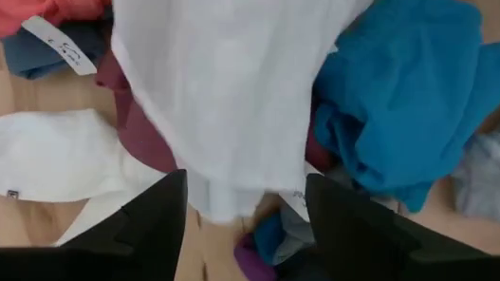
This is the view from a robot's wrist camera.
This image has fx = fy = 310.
(1) Where would the garment seen at x=33, y=60 land, bottom or top, once the image is given a quarter-turn counterclockwise?
Solution: bottom
(2) To group a napkin with the cloth seen at x=413, y=83, which side of the photo, left or right, should it be placed on?
Solution: right
(3) Would cropping away the left half of this picture keep the part of the garment seen at x=33, y=60 in view?
Solution: no
